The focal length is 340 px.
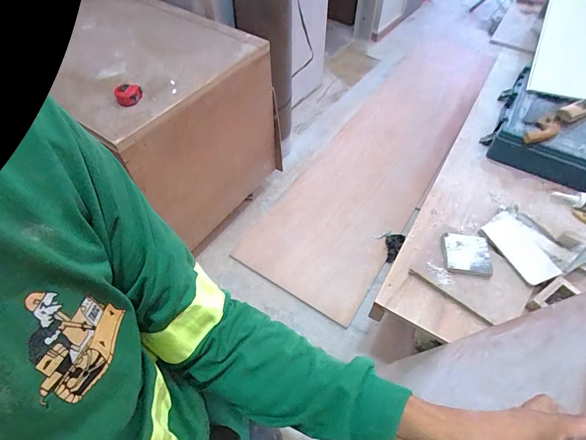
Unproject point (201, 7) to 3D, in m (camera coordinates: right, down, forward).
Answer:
(-0.368, -0.848, 1.356)

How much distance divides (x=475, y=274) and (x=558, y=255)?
0.244 metres

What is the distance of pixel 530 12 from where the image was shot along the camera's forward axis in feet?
6.875

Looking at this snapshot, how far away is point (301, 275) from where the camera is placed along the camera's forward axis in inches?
59.08

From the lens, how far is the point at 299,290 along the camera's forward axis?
1.439 metres

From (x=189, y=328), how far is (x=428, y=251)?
76.5 centimetres

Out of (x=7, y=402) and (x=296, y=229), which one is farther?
(x=296, y=229)

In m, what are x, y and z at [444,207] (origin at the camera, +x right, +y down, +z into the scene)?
(0.474, -0.038, 1.059)

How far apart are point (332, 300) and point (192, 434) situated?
1.120 metres

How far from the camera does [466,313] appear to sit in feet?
2.779

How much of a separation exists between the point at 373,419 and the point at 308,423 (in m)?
0.068

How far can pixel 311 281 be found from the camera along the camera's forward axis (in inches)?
58.32

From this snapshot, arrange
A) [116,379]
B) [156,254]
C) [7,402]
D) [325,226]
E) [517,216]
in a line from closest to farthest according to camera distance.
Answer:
[7,402] → [116,379] → [156,254] → [517,216] → [325,226]

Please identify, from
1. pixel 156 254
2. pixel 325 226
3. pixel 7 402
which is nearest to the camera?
pixel 7 402

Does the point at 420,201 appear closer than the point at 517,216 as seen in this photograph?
No

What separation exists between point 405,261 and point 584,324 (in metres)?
0.488

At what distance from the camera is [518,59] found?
1748mm

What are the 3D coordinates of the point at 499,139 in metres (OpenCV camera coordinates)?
(0.719, -0.282, 1.180)

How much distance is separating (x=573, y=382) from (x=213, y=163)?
1.074 m

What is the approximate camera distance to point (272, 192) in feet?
6.110

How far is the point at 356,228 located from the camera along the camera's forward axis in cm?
166.4

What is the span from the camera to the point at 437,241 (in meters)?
0.950
